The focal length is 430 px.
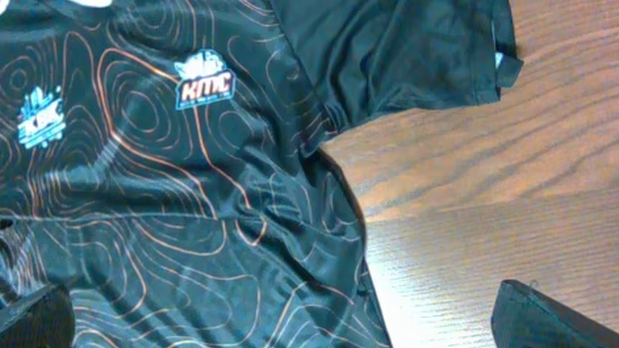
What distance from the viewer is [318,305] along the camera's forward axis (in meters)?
0.410

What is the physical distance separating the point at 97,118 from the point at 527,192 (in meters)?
0.438

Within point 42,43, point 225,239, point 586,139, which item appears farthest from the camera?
point 42,43

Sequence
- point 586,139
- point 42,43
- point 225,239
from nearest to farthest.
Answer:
point 586,139
point 225,239
point 42,43

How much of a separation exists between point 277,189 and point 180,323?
0.183 m

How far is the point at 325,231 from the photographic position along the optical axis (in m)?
0.399

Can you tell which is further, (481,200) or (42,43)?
(42,43)

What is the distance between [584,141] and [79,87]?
1.648ft

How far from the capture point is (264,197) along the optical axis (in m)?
0.414

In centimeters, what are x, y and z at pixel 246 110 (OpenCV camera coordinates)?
(-6.3, -6.3, 41.9)

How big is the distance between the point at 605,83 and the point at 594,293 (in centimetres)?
16.8

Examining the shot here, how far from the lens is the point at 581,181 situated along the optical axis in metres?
0.357

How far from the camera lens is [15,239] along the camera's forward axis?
50.0 centimetres

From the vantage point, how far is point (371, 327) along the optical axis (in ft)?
1.313

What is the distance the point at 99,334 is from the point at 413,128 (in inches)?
16.14

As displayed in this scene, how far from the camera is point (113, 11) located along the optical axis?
0.452 meters

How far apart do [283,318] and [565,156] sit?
0.942 ft

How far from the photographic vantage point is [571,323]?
0.250ft

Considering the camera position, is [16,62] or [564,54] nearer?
[564,54]

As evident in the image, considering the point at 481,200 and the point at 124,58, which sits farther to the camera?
the point at 124,58

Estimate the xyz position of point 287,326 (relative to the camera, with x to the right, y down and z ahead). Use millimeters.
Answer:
(-23, 149, 420)

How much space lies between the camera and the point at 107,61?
0.457 metres

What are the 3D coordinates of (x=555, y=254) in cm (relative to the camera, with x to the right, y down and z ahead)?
(20.0, 6.5, 36.3)
